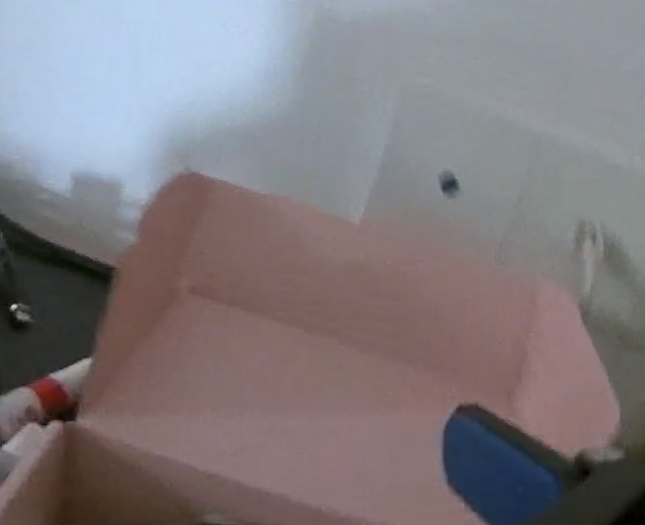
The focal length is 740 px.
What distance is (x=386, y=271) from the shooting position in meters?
0.335

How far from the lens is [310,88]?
0.395 m

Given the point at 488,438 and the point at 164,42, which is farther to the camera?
the point at 164,42

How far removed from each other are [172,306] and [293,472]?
0.104 m

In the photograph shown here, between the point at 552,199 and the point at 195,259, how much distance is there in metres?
0.196

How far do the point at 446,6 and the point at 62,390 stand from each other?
0.886 ft

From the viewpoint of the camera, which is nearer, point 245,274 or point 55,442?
point 55,442

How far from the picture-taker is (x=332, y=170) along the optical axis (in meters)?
0.408

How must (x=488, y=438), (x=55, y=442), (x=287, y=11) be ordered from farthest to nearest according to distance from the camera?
(x=287, y=11) → (x=55, y=442) → (x=488, y=438)

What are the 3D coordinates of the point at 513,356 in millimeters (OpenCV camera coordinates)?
(89, 43, 328)

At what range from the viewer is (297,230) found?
0.337 metres

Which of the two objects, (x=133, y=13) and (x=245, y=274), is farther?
(x=133, y=13)

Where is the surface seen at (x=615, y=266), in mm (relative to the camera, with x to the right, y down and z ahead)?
(167, 3, 390)

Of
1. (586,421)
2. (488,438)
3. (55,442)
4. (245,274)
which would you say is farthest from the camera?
(245,274)

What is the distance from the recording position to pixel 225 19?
1.280 feet

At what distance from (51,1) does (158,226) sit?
0.214 m

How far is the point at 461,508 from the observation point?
0.821 ft

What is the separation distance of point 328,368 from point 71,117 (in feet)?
0.800

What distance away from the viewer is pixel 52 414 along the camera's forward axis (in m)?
0.298

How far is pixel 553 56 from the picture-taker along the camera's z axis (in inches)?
14.30

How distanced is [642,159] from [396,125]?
0.139 meters

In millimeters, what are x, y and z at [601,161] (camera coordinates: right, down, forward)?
(153, -53, 375)

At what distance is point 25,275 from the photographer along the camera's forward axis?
0.392m
